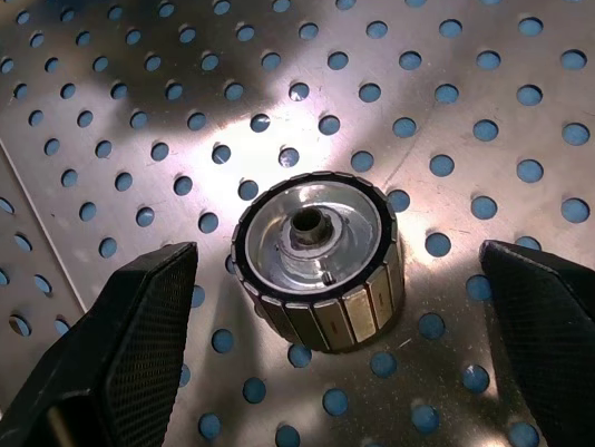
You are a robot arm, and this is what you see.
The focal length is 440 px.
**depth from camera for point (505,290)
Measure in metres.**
0.091 metres

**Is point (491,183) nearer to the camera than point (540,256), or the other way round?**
point (540,256)

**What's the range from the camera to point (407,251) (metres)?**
0.116 metres

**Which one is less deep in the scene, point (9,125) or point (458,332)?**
point (458,332)

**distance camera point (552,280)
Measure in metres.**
0.077 metres

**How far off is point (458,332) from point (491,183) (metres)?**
0.041 metres

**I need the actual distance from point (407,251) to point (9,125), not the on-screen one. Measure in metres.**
0.154 metres

